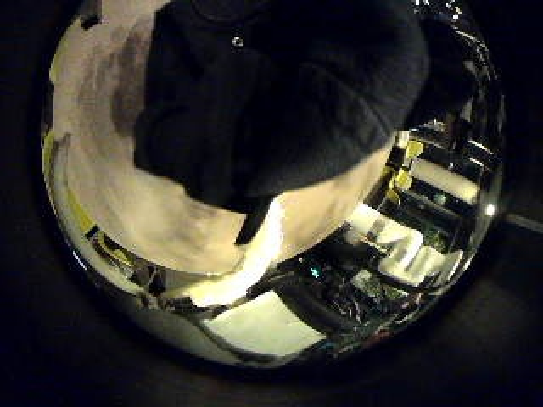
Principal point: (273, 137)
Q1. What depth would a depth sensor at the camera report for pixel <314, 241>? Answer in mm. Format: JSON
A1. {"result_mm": 237}

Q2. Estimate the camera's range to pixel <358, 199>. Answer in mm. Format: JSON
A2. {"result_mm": 282}

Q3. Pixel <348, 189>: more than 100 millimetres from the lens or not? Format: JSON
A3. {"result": true}

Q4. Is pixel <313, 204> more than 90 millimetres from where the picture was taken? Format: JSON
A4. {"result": true}

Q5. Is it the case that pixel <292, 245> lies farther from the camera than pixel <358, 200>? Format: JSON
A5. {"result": false}

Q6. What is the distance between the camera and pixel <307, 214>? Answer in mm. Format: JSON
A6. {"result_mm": 190}

